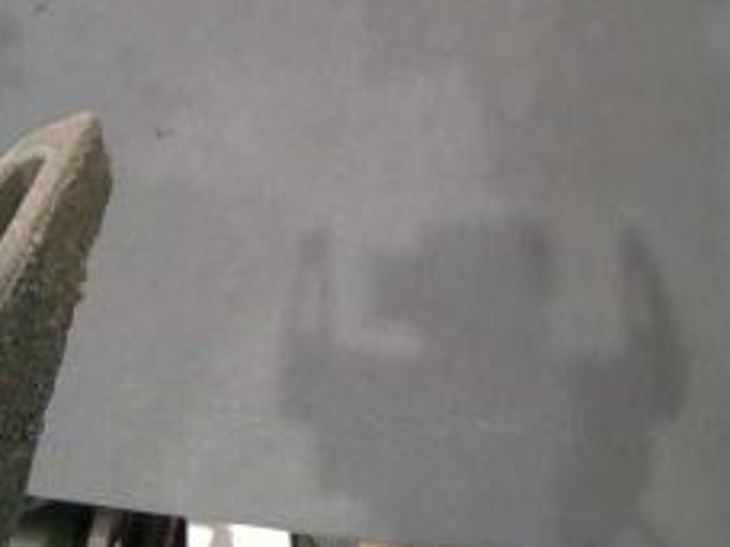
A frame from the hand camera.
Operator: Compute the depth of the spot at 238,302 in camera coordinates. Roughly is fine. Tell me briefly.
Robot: 34 cm from the camera.
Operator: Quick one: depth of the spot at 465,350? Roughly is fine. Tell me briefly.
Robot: The spot at 465,350 sits about 34 cm away.
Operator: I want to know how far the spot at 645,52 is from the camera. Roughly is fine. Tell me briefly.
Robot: Roughly 33 cm.
